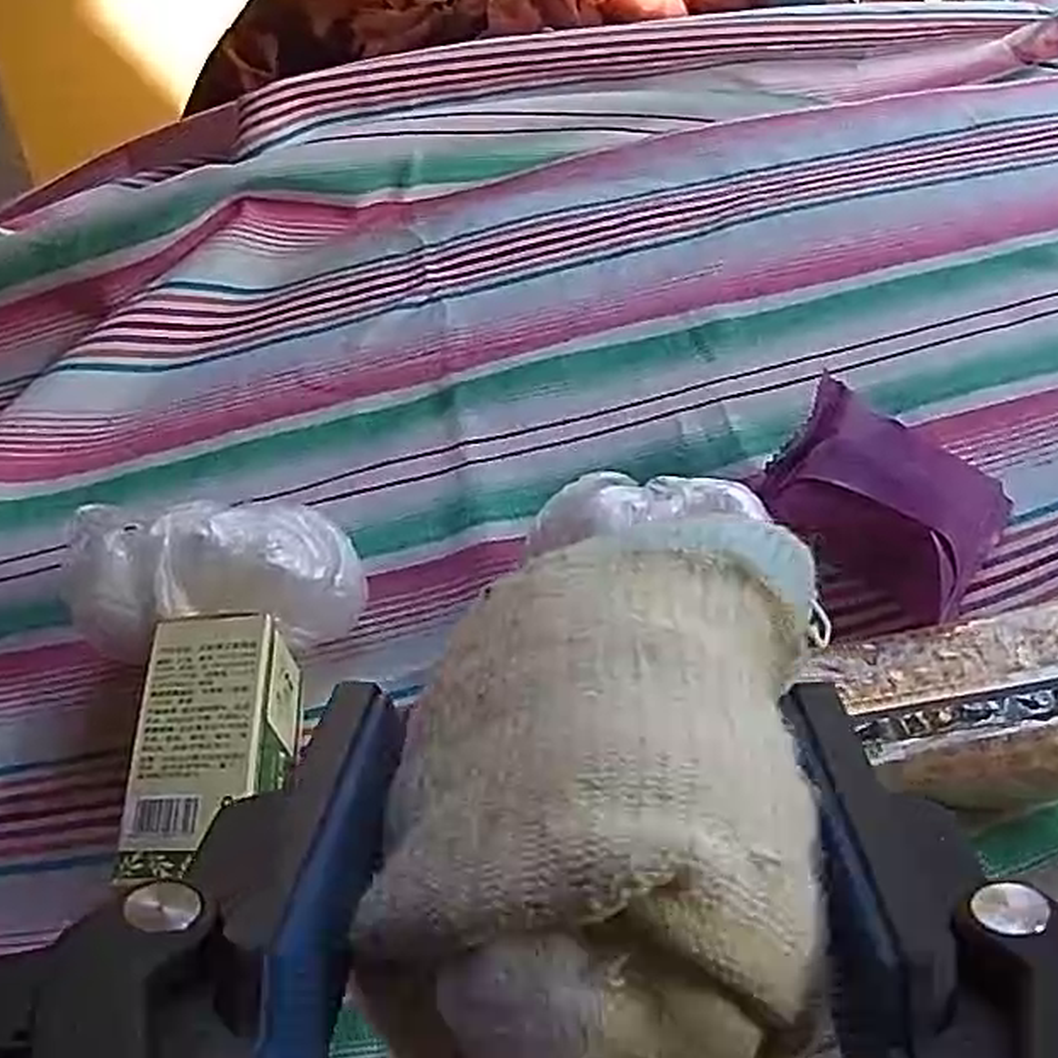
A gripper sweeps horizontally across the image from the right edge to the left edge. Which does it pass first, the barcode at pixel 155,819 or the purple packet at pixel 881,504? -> The purple packet.
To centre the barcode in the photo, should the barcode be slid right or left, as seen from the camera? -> Right.
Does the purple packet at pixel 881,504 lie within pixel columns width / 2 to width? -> Yes.
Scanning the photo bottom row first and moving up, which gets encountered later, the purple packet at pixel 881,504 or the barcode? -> The purple packet.
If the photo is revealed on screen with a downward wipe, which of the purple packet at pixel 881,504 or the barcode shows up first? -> The purple packet.
